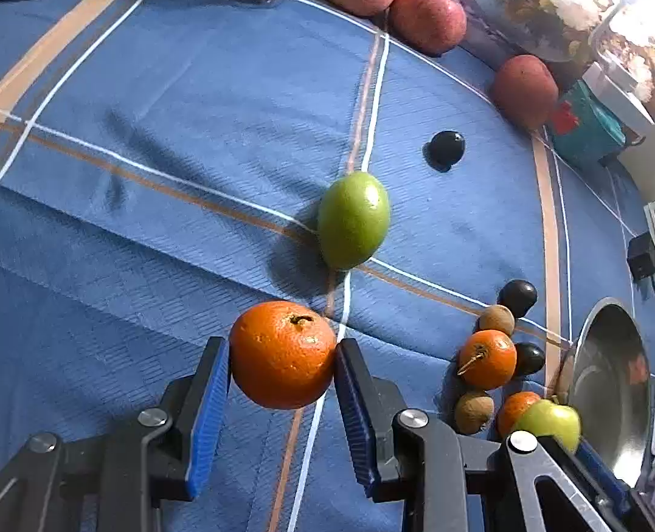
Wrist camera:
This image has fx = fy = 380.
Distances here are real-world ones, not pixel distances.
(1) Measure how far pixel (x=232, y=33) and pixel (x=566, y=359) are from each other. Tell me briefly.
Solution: Around 36cm.
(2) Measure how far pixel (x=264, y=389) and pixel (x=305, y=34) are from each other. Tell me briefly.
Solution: Around 26cm.
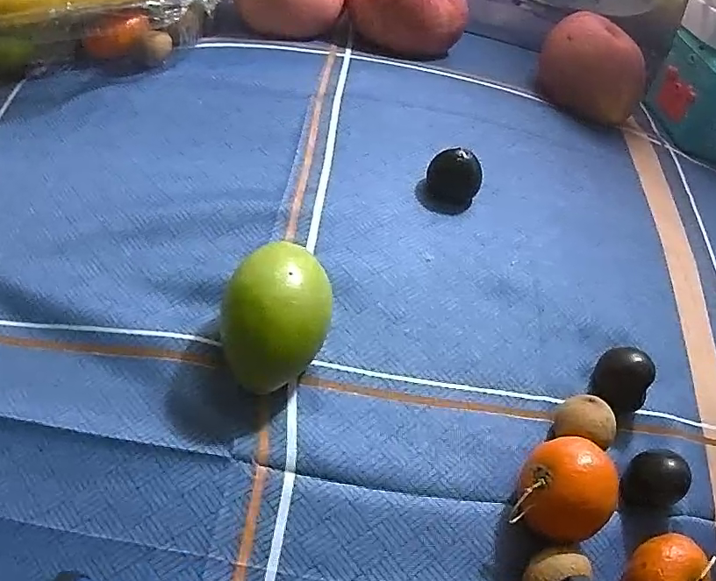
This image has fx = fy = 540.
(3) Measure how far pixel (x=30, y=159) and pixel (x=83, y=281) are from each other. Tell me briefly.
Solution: Around 10cm.
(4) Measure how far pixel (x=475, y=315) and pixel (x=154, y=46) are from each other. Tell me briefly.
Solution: Around 24cm.
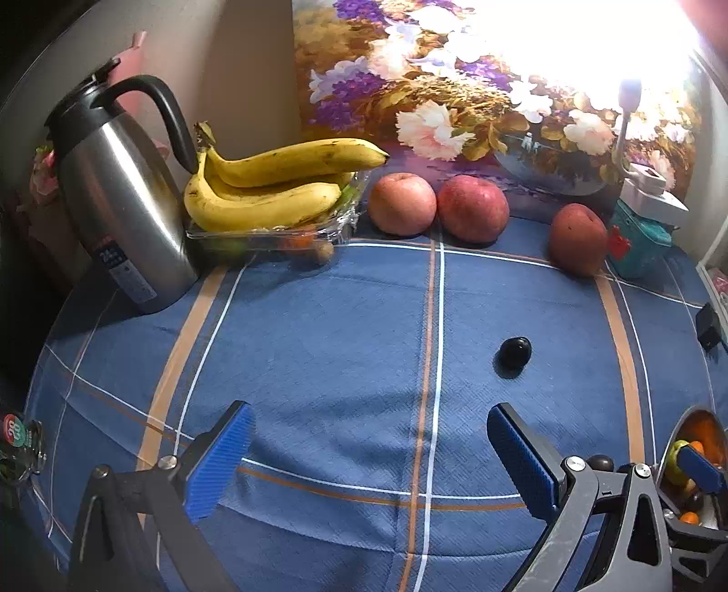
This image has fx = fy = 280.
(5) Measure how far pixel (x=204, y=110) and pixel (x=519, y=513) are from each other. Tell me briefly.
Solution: Around 53cm.
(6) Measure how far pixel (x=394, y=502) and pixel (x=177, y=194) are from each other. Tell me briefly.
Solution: Around 35cm.
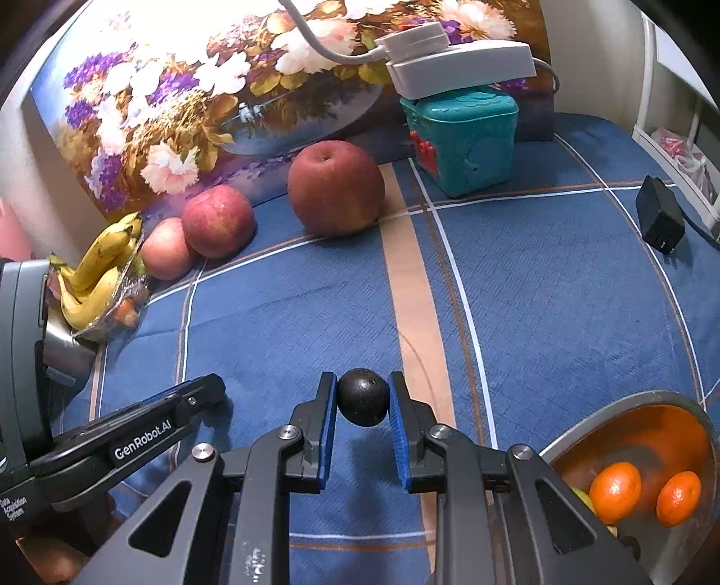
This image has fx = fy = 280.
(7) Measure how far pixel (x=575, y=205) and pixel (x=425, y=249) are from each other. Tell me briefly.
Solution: Around 15cm.
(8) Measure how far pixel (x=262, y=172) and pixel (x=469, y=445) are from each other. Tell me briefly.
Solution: Around 29cm.
